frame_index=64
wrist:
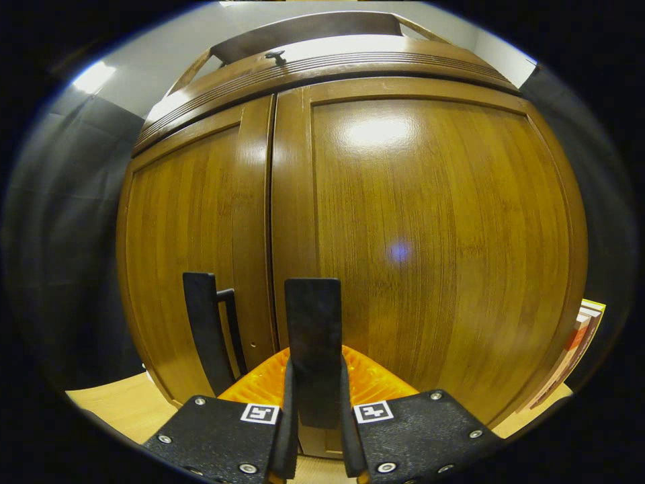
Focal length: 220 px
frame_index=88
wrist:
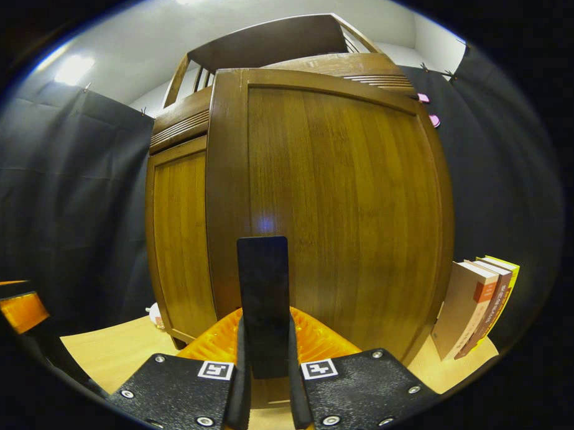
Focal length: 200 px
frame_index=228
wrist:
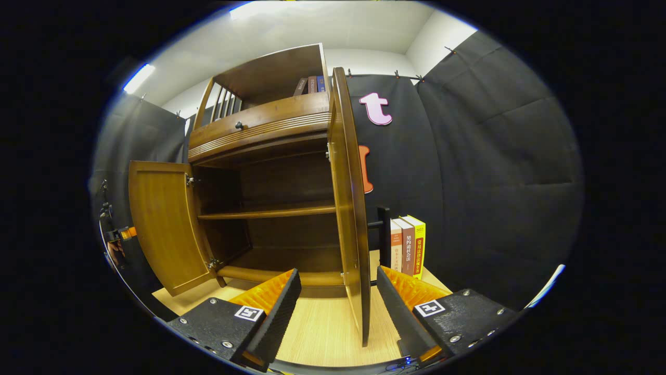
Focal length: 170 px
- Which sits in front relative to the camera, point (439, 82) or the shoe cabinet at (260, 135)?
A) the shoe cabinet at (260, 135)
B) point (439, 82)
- A
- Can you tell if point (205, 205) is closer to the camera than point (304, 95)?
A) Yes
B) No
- B
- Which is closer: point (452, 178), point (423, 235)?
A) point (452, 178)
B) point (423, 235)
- B
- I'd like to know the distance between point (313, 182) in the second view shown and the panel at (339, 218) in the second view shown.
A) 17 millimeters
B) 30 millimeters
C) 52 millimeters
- C
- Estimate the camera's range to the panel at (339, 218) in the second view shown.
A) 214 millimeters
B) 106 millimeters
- A
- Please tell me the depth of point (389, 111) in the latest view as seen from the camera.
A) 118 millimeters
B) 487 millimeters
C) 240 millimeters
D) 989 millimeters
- D
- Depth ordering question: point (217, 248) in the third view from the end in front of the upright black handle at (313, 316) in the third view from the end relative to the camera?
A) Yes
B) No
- B
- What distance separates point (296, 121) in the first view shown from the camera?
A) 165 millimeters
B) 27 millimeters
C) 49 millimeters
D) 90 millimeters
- A
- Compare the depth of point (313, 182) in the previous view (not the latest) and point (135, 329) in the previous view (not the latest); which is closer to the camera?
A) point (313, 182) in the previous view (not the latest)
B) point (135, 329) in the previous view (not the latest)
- A
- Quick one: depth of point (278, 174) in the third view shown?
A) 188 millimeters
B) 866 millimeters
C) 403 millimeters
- B
